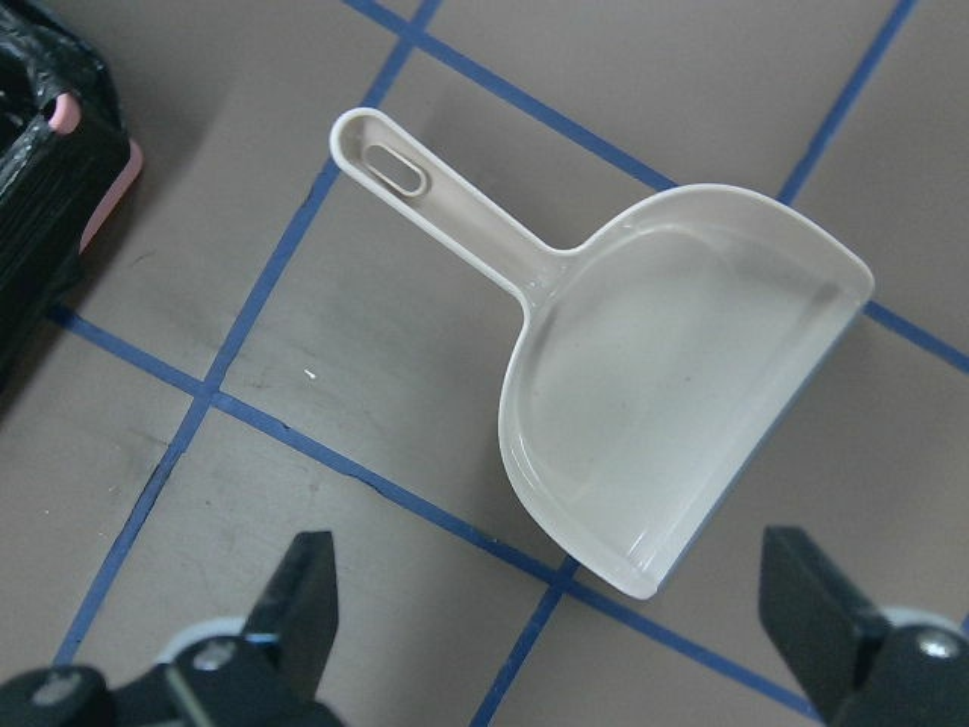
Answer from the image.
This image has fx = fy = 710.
forward reach from the gripper tips to the dustpan handle at (388,155) - 10.3 inches.
the dustpan handle at (388,155) L/R of the gripper - Left.
